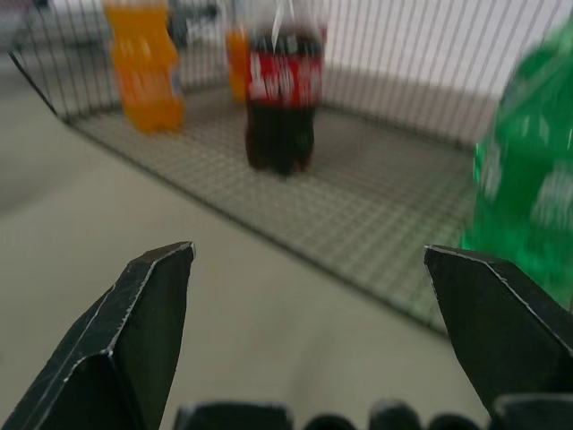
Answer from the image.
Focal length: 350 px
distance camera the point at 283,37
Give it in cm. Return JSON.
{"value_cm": 26.5}
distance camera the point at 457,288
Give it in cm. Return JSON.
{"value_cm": 8.7}
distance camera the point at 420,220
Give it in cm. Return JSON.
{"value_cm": 28.9}
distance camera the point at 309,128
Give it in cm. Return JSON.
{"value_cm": 30.2}
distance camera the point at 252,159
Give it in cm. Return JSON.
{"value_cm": 31.0}
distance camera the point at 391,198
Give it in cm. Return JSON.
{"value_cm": 31.5}
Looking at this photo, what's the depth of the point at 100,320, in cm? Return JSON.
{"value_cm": 6.2}
